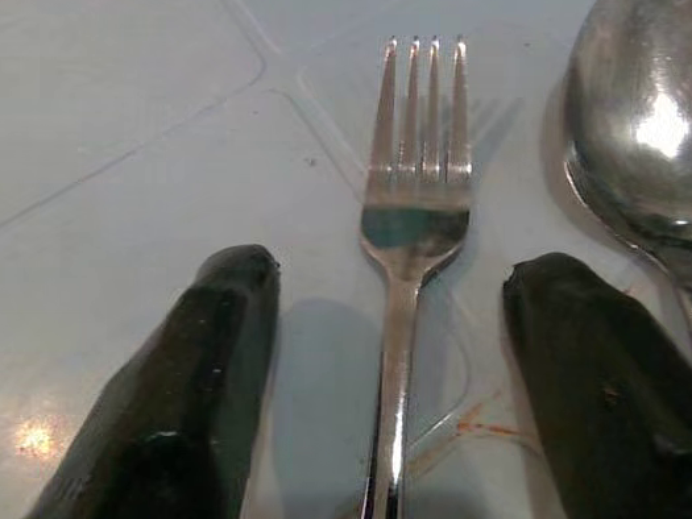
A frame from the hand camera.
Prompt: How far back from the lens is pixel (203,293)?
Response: I'd say 78 mm.

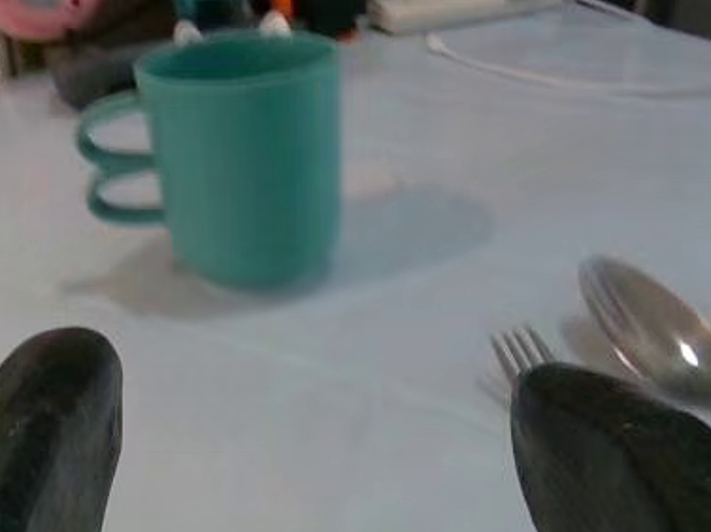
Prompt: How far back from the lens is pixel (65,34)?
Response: I'd say 624 mm.

